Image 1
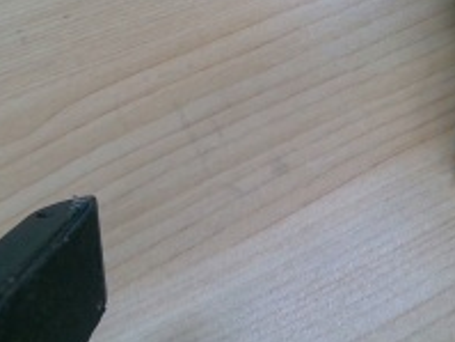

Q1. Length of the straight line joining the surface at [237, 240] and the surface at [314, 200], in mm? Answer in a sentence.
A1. The straight-line distance between the surface at [237, 240] and the surface at [314, 200] is 27 mm.

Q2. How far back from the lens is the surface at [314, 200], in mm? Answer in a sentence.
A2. The camera sees the surface at [314, 200] at a depth of 152 mm.

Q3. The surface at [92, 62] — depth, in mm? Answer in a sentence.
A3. Judging by eye, the surface at [92, 62] is 190 mm from the camera.

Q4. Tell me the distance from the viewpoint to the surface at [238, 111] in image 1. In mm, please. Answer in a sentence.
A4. The estimated depth of the surface at [238, 111] in image 1 from the camera is 172 mm.

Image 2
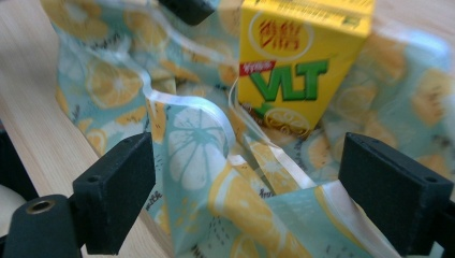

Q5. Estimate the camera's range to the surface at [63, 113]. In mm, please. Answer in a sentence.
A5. Measured from the camera, the surface at [63, 113] is 216 mm away.

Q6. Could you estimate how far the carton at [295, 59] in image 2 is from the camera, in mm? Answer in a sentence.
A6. In camera coordinates, the carton at [295, 59] in image 2 has a depth of 135 mm.

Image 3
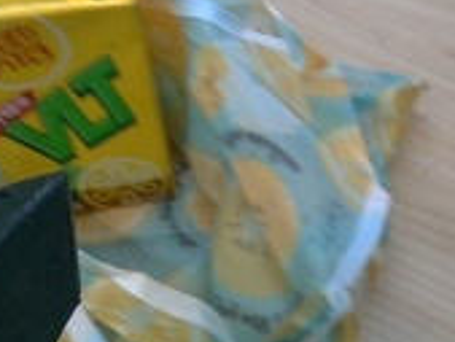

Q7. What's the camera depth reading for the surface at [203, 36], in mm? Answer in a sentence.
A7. The surface at [203, 36] appears at a camera distance of 203 mm.

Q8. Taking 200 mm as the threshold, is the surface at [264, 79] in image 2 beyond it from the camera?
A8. no

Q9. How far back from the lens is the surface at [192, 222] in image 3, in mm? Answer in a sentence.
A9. Relative to the camera, the surface at [192, 222] in image 3 sits at a depth of 246 mm.

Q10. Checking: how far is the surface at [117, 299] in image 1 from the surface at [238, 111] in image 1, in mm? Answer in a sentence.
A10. distance from the surface at [117, 299] in image 1 to the surface at [238, 111] in image 1 is roughly 73 mm

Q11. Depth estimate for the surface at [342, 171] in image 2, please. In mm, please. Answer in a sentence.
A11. The estimated depth of the surface at [342, 171] in image 2 from the camera is 95 mm.

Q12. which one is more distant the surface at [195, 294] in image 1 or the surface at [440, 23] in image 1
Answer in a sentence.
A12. For the surface at [195, 294] in image 1 versus the surface at [440, 23] in image 1, the deeper object is the surface at [440, 23] in image 1.

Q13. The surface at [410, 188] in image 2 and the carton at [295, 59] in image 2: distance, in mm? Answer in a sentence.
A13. The distance from the surface at [410, 188] in image 2 to the carton at [295, 59] in image 2 is 92 mm.

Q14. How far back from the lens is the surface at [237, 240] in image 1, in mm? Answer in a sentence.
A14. Relative to the camera, the surface at [237, 240] in image 1 sits at a depth of 148 mm.

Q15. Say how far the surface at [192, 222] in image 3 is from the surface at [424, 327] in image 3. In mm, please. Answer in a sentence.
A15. Measured in 3D, the distance from the surface at [192, 222] in image 3 to the surface at [424, 327] in image 3 is 100 mm.

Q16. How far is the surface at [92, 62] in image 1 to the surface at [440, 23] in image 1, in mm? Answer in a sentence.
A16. The direct distance between the surface at [92, 62] in image 1 and the surface at [440, 23] in image 1 works out to 131 mm.

